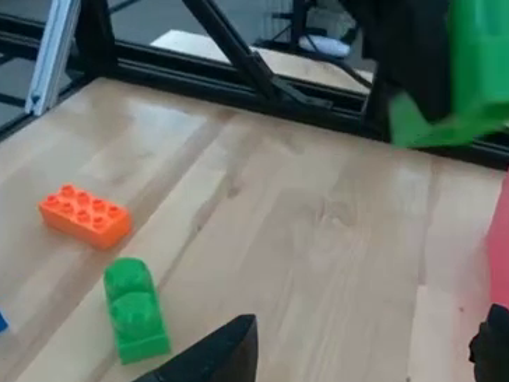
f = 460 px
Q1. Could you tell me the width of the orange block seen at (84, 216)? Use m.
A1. 0.035 meters.

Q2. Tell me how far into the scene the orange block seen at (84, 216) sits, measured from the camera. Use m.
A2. 0.340 meters.

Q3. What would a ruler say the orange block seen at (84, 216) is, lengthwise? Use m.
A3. 0.069 meters.

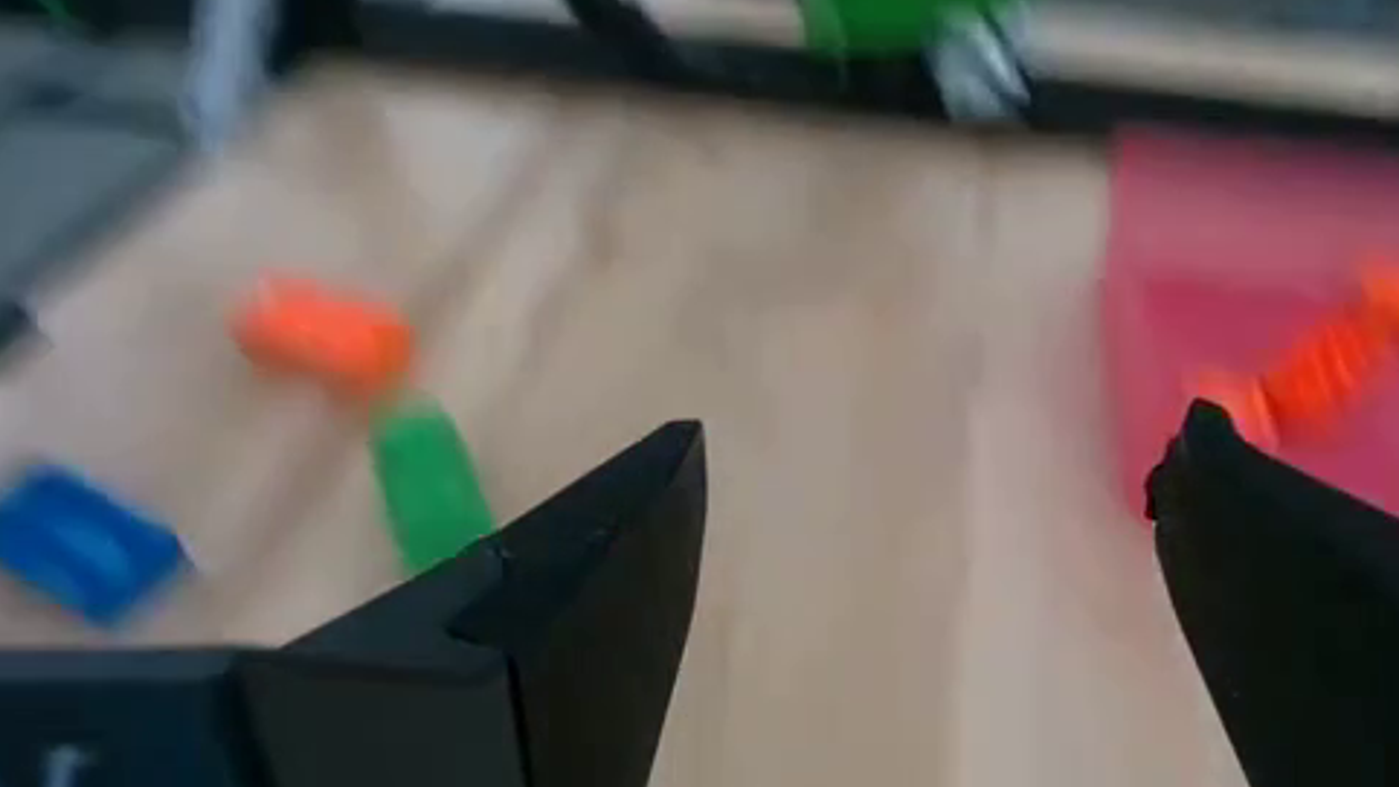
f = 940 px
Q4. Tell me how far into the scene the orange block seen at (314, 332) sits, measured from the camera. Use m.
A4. 0.372 meters.

